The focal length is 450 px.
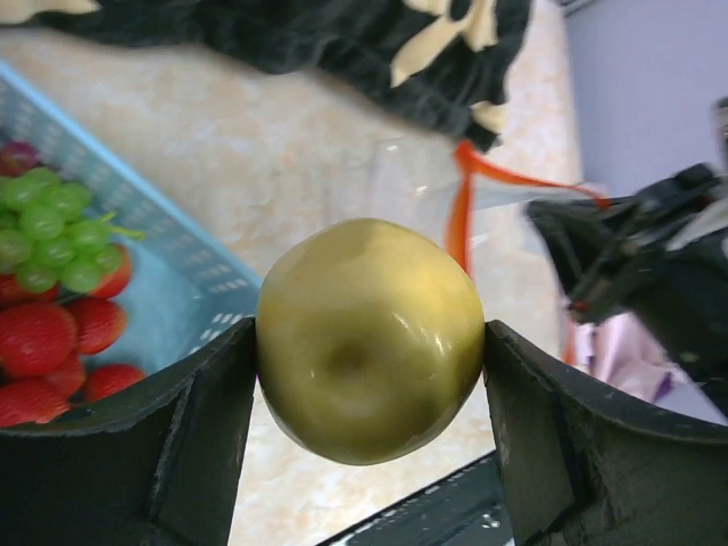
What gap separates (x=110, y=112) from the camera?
31.7cm

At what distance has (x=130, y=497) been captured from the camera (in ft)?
0.224

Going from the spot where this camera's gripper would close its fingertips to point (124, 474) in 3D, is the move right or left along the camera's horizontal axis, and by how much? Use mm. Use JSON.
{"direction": "left", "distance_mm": 38}

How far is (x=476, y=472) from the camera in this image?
538mm

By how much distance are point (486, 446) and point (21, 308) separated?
1.658ft

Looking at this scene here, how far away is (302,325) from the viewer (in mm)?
113

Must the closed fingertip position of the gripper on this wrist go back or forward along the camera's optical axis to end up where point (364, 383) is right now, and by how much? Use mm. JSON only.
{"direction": "back", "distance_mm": 36}

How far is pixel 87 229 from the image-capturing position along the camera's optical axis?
246mm

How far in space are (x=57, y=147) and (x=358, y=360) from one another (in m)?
0.240

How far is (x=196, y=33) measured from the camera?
319 millimetres

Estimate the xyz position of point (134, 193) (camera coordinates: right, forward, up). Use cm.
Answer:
(-13.6, 25.6, 4.6)

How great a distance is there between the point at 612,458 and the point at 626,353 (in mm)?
802

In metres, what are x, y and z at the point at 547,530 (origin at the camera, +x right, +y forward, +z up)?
(0.037, 0.092, -0.054)

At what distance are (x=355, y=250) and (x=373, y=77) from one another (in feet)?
1.099

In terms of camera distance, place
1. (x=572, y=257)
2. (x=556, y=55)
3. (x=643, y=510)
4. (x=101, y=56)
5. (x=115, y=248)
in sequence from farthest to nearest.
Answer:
(x=556, y=55), (x=101, y=56), (x=572, y=257), (x=115, y=248), (x=643, y=510)

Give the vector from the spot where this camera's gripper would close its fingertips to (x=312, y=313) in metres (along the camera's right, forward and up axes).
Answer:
(-0.015, -0.037, 0.009)

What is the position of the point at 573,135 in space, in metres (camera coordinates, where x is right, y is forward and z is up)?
(0.369, 0.797, 0.249)

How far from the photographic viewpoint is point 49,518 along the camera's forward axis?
0.056m

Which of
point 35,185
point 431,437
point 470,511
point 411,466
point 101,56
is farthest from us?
point 470,511

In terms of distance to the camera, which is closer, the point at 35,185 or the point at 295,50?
the point at 35,185

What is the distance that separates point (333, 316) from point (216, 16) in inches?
11.52

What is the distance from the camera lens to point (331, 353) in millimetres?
113

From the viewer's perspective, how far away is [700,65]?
0.709 metres

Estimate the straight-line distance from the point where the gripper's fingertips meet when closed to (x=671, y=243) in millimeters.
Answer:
162

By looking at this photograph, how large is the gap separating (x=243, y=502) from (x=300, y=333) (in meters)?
0.306

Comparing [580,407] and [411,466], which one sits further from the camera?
[411,466]

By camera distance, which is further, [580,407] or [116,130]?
[116,130]
